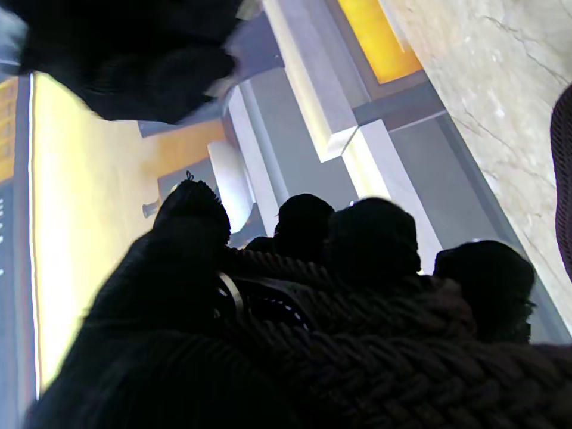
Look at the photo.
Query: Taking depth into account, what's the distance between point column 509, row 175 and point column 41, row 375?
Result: 635mm
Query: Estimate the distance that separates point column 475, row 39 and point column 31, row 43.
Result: 324mm
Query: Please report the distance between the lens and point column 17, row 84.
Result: 676mm
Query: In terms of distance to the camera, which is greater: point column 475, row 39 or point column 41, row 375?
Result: point column 41, row 375
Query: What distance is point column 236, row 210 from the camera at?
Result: 456mm
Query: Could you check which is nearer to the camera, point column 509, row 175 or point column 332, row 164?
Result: point column 509, row 175
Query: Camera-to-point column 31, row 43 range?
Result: 121mm
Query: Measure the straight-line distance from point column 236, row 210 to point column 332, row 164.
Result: 147mm
